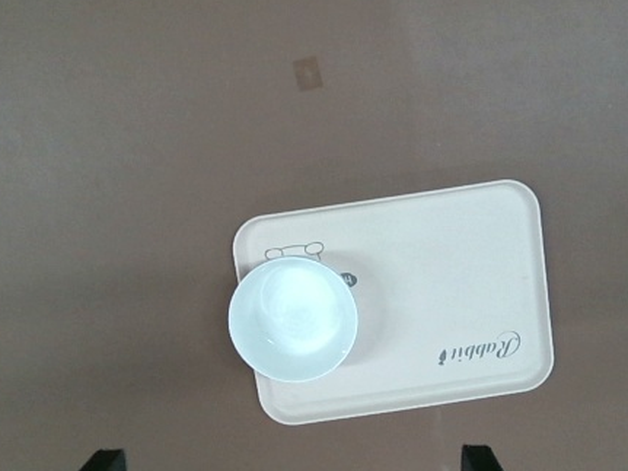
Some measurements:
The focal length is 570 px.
Q: how far away is the tray near (442, 267) from the white bowl near (293, 309)
[A] 24 centimeters
[B] 15 centimeters
A: B
Q: At what distance from the camera does the tray appear?
[A] 90 centimeters
[B] 141 centimeters
[C] 36 centimeters
[D] 57 centimeters
A: D
Q: is the white bowl over 8.2 centimeters wide
[A] No
[B] Yes
A: B
Q: How far away from the viewer does the white bowl sit?
[A] 29 centimeters
[B] 16 centimeters
[C] 56 centimeters
[D] 8 centimeters
A: C
